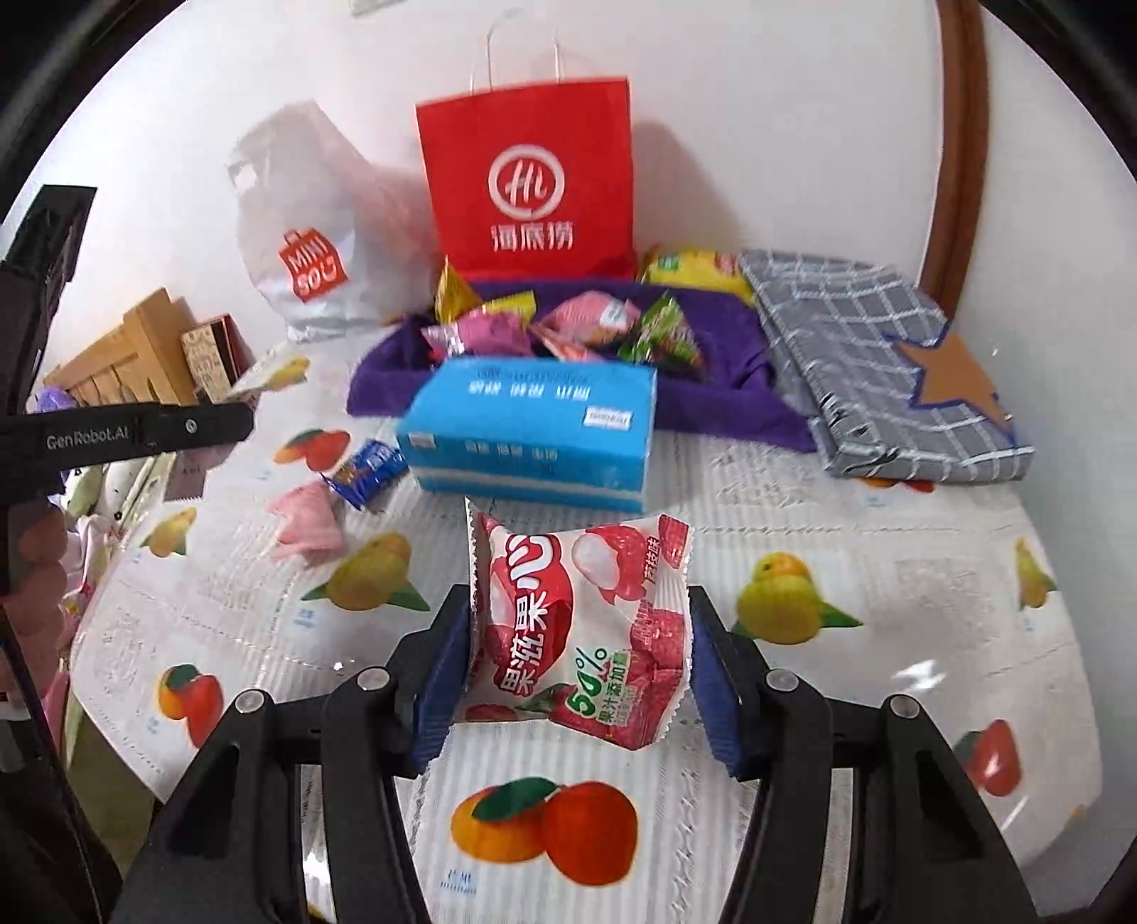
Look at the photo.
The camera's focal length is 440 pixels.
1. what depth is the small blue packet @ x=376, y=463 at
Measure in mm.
About 295 millimetres
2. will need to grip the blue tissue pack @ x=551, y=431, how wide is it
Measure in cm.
About 9.3 centimetres
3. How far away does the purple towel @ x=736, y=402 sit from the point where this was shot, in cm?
About 29.5 centimetres
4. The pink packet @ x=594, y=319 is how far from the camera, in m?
About 0.370 metres
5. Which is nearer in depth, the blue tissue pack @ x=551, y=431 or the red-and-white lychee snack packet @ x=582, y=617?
The red-and-white lychee snack packet
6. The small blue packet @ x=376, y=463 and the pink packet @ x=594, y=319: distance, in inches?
About 8.7 inches
